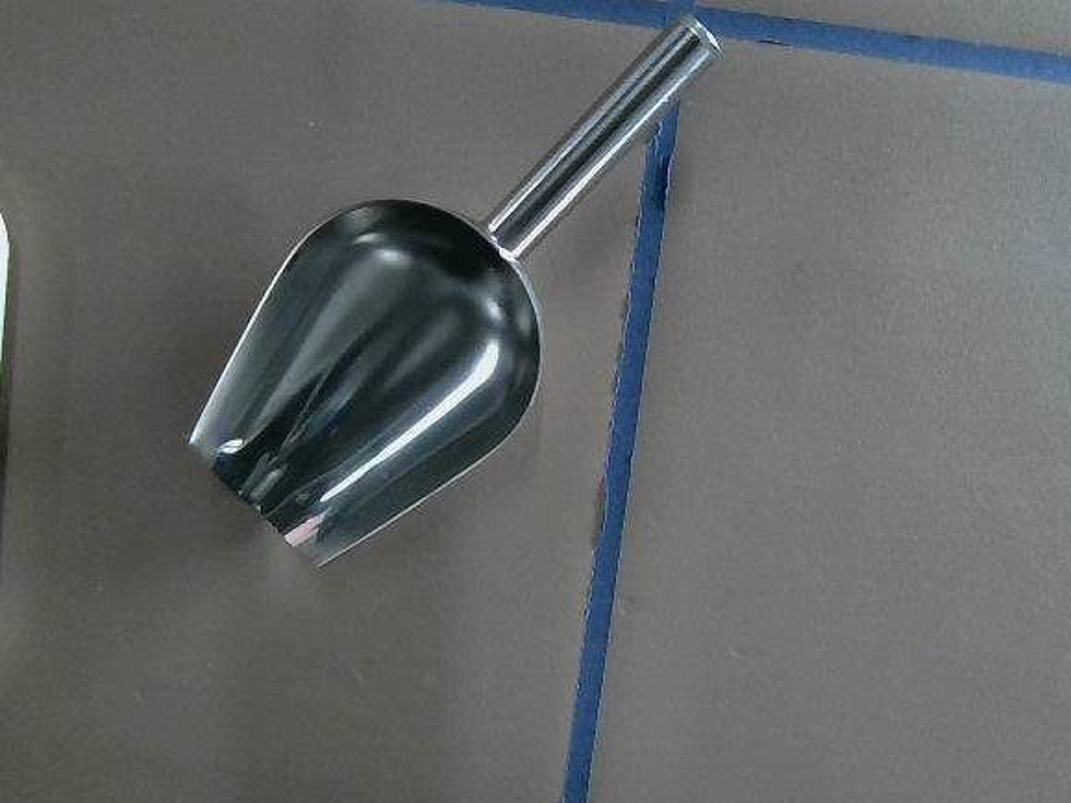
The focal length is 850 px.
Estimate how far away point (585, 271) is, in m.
0.34
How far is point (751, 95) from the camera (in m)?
0.34
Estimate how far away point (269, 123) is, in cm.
33.7
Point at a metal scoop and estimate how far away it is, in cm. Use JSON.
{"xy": [383, 363], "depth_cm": 31.7}
